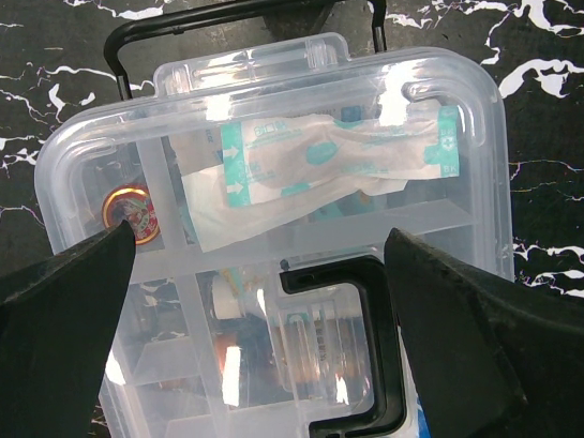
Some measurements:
> How far apart sideways are the gripper tips and the lid near (223, 355), and in what direction (cm)?
Left 1.4 cm.
